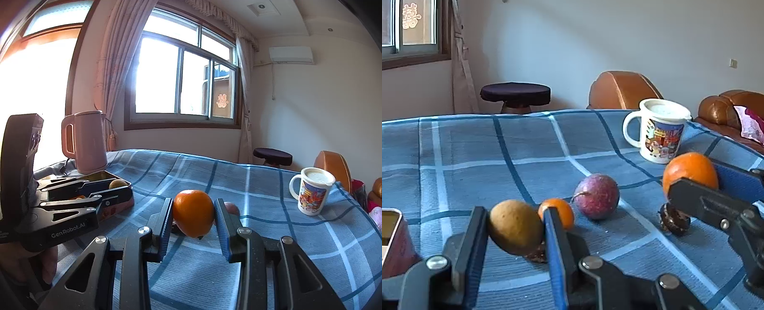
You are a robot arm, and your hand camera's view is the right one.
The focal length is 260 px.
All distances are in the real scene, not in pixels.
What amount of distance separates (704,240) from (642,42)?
243.2cm

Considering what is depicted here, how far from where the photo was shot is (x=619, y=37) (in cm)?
229.7

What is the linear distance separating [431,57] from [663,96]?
222.9 centimetres

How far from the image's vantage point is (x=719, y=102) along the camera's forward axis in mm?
2237

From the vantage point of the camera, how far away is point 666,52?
7.674 feet

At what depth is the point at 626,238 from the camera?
259 millimetres

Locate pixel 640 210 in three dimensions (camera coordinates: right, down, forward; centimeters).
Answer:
(8.7, 6.8, 30.8)

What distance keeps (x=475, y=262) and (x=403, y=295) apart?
30 millimetres

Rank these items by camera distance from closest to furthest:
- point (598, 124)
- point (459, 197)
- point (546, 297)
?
point (546, 297) < point (459, 197) < point (598, 124)

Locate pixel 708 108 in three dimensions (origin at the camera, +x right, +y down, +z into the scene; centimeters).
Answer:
(139.9, -43.9, 230.2)

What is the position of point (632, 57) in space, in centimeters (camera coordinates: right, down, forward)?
(63.1, -94.8, 236.9)

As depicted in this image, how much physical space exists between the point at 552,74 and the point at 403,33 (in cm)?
143.5

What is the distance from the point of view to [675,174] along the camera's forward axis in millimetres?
139

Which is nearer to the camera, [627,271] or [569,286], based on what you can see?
[569,286]

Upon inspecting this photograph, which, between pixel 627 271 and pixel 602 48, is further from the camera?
pixel 602 48

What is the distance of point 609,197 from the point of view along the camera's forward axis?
10.65 inches

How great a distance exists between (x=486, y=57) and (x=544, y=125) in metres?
2.274

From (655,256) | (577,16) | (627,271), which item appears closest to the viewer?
(627,271)

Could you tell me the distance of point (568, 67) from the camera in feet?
7.924

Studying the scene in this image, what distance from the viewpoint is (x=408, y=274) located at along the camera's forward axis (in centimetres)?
6.1

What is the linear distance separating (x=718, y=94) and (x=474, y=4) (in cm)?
276.5

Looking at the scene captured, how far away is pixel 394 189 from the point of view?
26.6 cm

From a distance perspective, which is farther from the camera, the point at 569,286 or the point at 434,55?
the point at 434,55
